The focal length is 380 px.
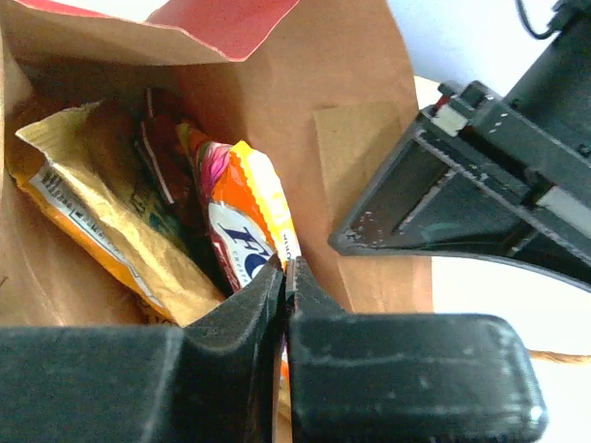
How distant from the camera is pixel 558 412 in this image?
0.448 metres

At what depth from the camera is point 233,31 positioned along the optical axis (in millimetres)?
129

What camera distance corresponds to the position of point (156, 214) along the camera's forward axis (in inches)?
8.15

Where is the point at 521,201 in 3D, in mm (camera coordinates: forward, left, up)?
(131, -79, 7)

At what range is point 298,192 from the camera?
0.689 ft

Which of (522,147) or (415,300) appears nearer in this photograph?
(522,147)

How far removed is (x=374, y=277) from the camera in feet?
0.669

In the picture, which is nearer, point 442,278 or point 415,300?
point 415,300

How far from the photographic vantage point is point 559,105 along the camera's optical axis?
0.122m

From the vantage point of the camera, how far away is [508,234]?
0.150 m

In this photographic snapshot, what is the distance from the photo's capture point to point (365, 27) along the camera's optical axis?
13.8 centimetres

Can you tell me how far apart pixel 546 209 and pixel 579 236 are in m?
0.014

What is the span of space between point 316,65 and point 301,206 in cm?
7.9

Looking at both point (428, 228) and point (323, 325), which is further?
point (428, 228)

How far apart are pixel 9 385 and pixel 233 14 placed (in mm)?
139

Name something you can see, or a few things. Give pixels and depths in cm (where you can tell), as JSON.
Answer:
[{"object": "orange packet", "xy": [245, 223], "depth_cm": 16.0}, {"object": "tan-gold packet", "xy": [92, 214]}]

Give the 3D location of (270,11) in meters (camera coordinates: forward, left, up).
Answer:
(0.124, 0.008, 0.070)

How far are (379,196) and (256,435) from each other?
0.391 ft
